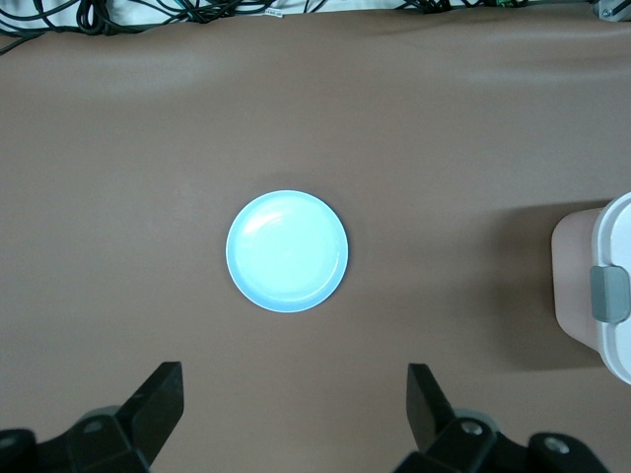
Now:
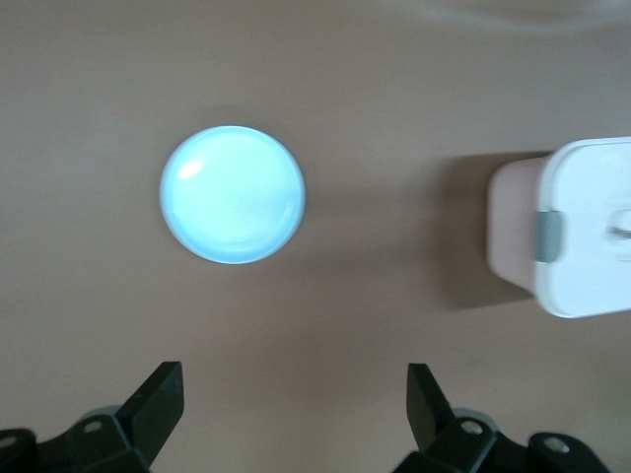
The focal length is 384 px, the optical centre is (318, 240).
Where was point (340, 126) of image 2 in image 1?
[386, 185]
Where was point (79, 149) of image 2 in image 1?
[166, 214]
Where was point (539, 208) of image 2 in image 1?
[598, 262]
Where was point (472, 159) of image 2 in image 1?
[530, 210]
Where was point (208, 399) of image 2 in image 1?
[261, 440]
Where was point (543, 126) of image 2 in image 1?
[617, 172]
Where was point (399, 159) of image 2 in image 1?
[448, 213]
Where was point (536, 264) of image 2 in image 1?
[600, 324]
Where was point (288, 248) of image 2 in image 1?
[337, 300]
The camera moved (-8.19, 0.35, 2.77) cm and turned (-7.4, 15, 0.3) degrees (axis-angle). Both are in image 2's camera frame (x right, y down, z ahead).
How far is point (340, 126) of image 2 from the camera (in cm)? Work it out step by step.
In image 1: (386, 185)
Lens distortion: small
Corrected for the turn = (386, 185) rotated by (7.4, -15, -0.3) degrees = (285, 134)
Shift in x = 285 - 340 = -55 px
Pixels from centre = 285 - 318 = -33 px
Depth = (focal length * move right - pixels from centre * move ahead) / shift = (384 * (-8.19) - (-33) * 2.77) / (-55) = (-3144.96 - (-91.41)) / (-55) = -3053.55 / (-55) = 55.5 cm
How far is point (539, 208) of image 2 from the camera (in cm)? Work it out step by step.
In image 1: (598, 262)
Lens distortion: small
Corrected for the turn = (598, 262) rotated by (7.4, -15, -0.3) degrees = (466, 211)
Shift in x = 466 - 539 = -73 px
Pixels from centre = 466 - 318 = 148 px
Depth = (focal length * move right - pixels from centre * move ahead) / shift = (384 * (-8.19) - 148 * 2.77) / (-73) = (-3144.96 - 409.96) / (-73) = -3554.92 / (-73) = 48.7 cm
